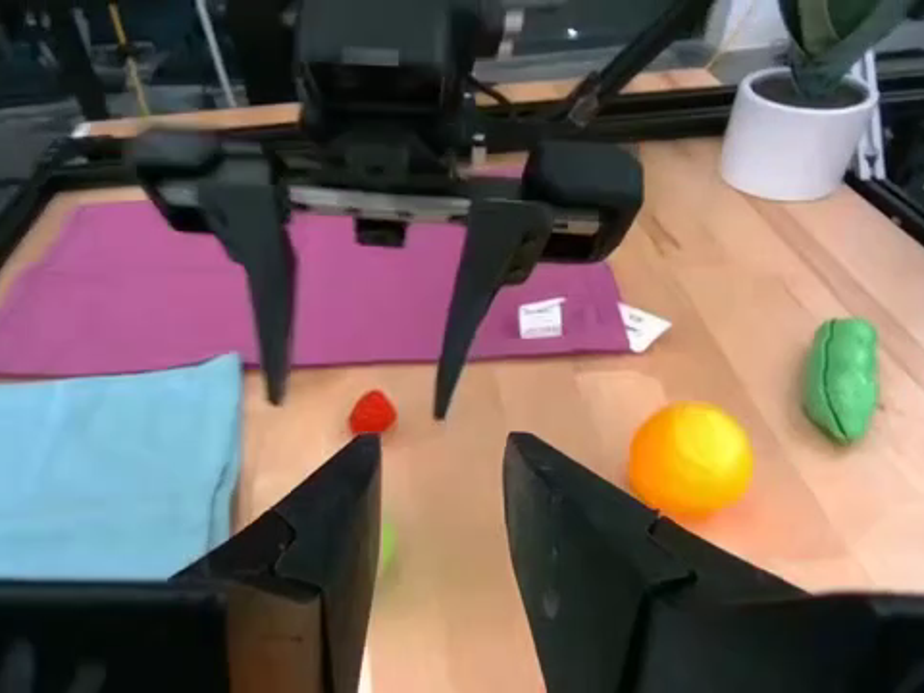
how far till the fingertips are even with the green pod located at (838, 378) ~21.0 centimeters
Check: the green pod located at (838, 378) lies to the left of the end effector? no
